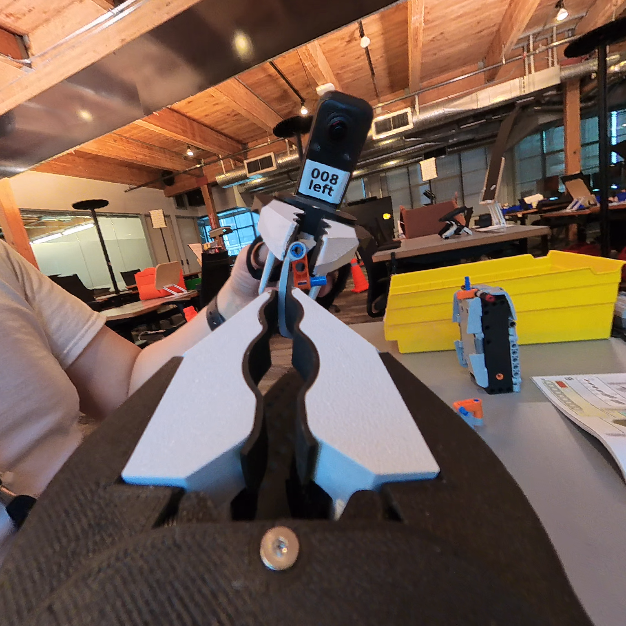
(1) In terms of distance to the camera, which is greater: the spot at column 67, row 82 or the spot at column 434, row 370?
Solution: The spot at column 67, row 82.
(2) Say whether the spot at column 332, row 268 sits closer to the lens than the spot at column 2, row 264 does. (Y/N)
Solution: Y.
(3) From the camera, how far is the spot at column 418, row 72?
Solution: 518.9 centimeters.
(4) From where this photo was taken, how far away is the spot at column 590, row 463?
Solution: 25.9 centimeters.
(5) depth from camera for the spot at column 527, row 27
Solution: 538.6 centimeters.
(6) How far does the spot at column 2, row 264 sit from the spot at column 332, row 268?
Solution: 34.6 centimeters.
